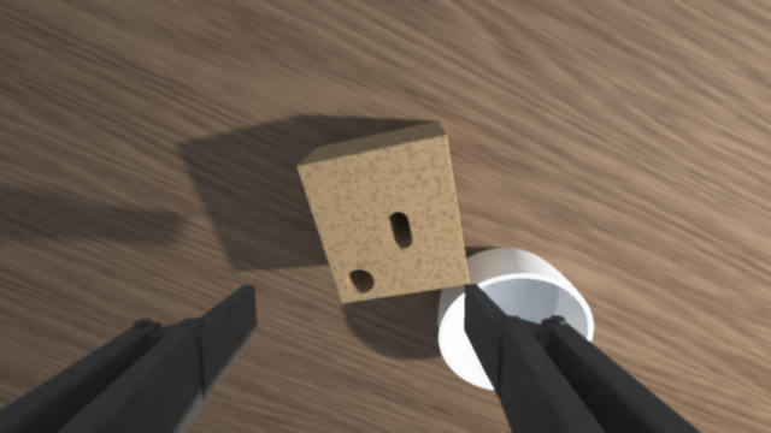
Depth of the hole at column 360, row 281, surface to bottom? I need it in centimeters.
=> 2.2
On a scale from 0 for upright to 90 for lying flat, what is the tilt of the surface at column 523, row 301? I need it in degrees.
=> 90
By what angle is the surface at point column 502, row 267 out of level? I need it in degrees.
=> 87
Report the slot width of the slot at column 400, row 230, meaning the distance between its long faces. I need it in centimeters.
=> 1.2
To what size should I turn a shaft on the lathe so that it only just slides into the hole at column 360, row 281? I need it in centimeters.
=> 1.8
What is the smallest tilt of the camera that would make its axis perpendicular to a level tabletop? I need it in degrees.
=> 24
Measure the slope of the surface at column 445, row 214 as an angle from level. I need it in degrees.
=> 0
